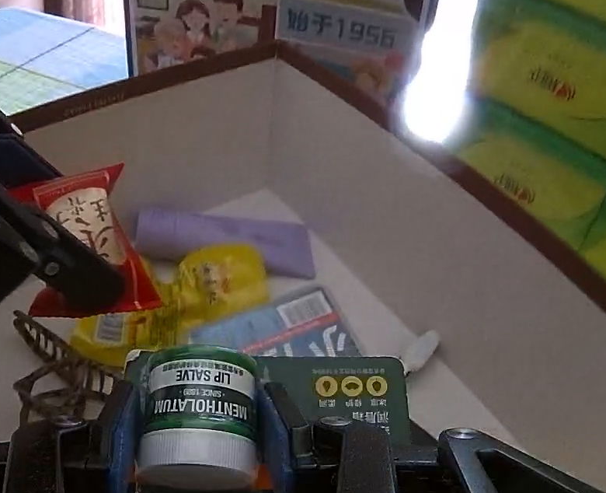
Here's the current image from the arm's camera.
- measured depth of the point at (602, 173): 36 centimetres
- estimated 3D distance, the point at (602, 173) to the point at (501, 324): 16 centimetres
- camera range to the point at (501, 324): 28 centimetres
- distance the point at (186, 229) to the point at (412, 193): 14 centimetres
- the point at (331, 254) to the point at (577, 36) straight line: 22 centimetres
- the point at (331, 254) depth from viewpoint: 38 centimetres
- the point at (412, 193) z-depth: 30 centimetres
